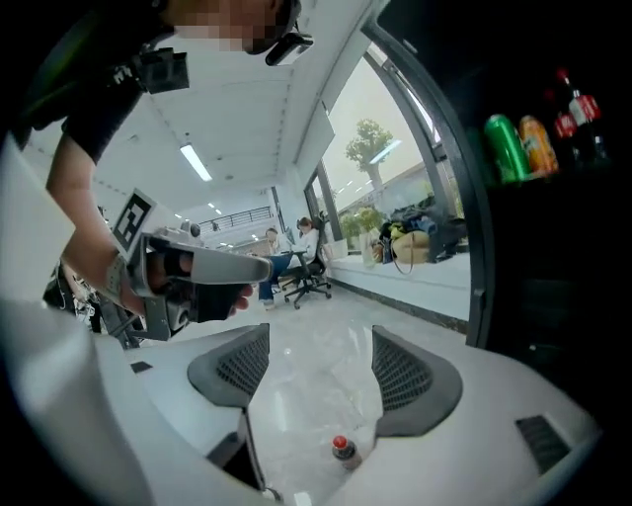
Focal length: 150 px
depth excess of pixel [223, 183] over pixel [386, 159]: 214 cm
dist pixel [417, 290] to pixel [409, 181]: 84 cm
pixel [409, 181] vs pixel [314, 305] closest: pixel [409, 181]
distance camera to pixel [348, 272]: 174 cm
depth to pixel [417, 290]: 87 cm
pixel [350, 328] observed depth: 106 cm
